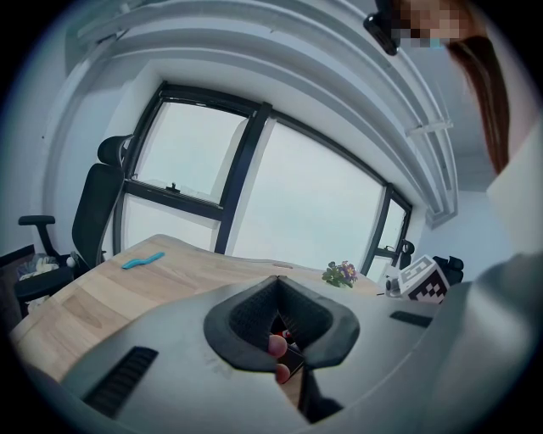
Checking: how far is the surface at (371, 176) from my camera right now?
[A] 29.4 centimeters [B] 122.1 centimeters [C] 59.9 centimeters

B

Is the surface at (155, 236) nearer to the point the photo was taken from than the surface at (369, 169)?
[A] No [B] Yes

B

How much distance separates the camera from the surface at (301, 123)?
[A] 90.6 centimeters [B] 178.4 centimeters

A

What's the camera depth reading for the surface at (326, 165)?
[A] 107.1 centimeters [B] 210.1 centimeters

A

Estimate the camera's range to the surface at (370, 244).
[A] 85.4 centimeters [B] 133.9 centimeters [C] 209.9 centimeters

B

